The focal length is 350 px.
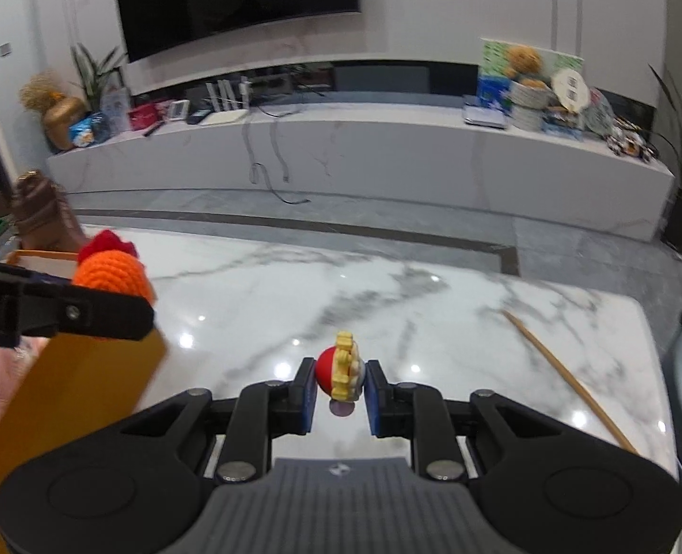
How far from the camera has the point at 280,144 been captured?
1271 millimetres

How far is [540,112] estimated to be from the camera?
3.228 ft

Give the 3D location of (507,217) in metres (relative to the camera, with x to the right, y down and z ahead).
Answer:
(0.588, -0.214, 1.158)

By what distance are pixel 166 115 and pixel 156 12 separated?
591 millimetres

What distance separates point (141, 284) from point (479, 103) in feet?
4.471

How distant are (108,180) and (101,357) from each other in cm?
197.0

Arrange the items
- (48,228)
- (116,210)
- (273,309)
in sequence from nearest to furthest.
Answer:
1. (273,309)
2. (48,228)
3. (116,210)

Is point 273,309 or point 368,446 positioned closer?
point 368,446

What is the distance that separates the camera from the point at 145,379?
0.278 metres

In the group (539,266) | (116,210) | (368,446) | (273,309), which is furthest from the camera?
(116,210)

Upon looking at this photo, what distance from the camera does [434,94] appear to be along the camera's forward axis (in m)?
1.249

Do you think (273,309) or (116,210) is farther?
(116,210)

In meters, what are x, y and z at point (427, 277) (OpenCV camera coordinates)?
(0.091, 0.000, 0.368)

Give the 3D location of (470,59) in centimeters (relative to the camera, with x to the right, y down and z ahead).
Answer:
(47.5, -80.3, 107.4)

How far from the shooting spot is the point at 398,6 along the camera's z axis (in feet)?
3.333

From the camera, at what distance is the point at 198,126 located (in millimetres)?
1329

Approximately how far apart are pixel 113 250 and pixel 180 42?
1.603 m

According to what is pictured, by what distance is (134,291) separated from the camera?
0.457ft

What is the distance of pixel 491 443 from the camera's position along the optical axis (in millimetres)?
65

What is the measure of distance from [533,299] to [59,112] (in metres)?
2.508

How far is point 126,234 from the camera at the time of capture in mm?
508

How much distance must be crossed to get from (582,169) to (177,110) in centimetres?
179.3

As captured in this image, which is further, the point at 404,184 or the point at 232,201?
the point at 232,201
